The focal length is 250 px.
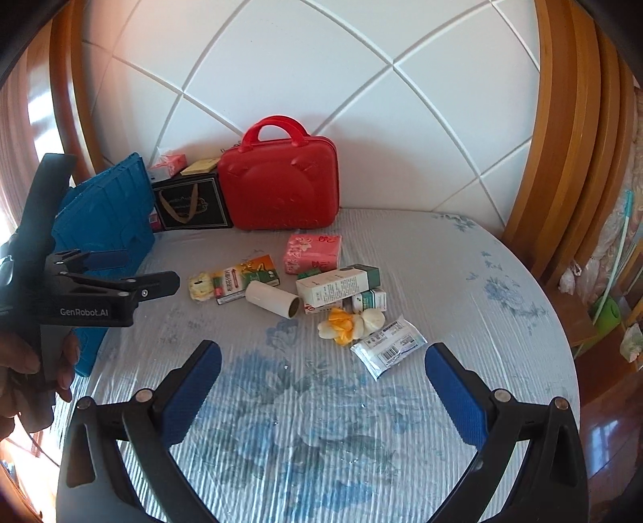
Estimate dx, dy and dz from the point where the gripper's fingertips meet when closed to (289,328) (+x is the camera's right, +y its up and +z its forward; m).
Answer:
(-0.060, -0.069, 0.320)

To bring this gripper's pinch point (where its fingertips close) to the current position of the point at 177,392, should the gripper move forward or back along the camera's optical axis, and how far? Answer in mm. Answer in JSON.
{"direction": "back", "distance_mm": 58}

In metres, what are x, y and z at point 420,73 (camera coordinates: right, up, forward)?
(0.256, 0.515, 0.445)

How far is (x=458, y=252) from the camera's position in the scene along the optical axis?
57.5 centimetres

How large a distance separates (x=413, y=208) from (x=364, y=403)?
0.612 m

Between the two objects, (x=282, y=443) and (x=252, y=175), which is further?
(x=252, y=175)

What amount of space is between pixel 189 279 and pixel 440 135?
0.758m

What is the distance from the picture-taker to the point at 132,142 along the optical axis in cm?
60.8

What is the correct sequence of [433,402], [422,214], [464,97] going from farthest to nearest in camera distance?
1. [422,214]
2. [464,97]
3. [433,402]

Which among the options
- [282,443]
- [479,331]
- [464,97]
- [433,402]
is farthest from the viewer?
[464,97]

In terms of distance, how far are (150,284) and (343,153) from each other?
633 mm

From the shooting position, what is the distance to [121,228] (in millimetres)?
467

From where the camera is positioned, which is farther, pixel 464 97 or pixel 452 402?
pixel 464 97

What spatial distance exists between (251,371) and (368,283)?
0.860 ft

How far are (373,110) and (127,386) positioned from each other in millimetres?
869

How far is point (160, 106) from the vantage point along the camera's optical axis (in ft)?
1.735

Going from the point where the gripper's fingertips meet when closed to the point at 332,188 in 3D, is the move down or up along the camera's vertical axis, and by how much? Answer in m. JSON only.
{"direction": "up", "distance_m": 0.239}

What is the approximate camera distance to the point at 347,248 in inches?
23.88

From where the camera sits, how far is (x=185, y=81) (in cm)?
48.2

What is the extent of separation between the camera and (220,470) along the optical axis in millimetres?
256

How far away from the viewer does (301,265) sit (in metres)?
0.522

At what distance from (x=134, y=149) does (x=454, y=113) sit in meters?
1.065

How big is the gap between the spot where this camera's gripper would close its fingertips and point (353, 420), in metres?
0.269

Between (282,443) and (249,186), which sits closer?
(282,443)

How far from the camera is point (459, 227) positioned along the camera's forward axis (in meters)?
0.659

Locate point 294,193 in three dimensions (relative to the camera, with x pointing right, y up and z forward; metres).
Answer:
(-0.064, 0.183, 0.559)

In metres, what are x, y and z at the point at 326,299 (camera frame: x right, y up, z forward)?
(0.008, -0.047, 0.417)
